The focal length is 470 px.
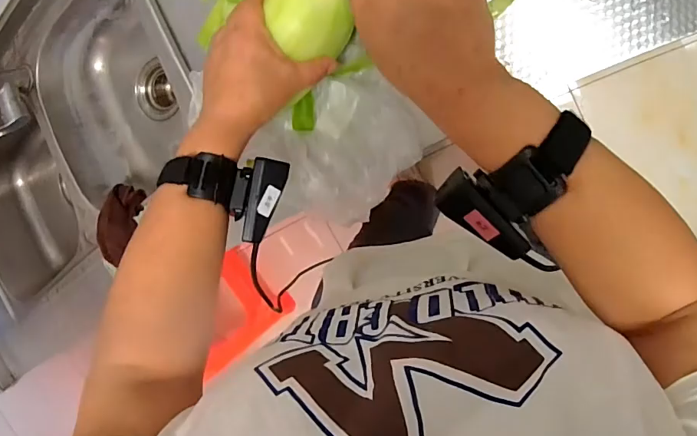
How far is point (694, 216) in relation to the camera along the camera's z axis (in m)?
1.004

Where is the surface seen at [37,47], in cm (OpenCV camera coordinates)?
(-49.6, -28.4, 59.6)

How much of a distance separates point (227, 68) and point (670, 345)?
375 mm

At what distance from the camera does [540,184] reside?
0.259 m

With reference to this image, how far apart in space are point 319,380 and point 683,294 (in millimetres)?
218

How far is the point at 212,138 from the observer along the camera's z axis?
1.145 feet

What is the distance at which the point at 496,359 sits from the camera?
214 mm

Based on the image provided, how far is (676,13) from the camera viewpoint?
3.483 ft

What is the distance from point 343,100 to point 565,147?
0.879ft

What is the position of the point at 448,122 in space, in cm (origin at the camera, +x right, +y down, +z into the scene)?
(5.9, -5.8, 27.5)

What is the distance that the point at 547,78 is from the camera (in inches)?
41.83

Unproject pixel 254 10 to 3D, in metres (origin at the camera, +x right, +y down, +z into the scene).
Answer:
(-0.085, -0.185, 0.384)

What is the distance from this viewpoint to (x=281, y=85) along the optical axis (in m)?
0.387

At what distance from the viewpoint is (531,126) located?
25.5 centimetres

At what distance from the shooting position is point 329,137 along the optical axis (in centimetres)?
48.2
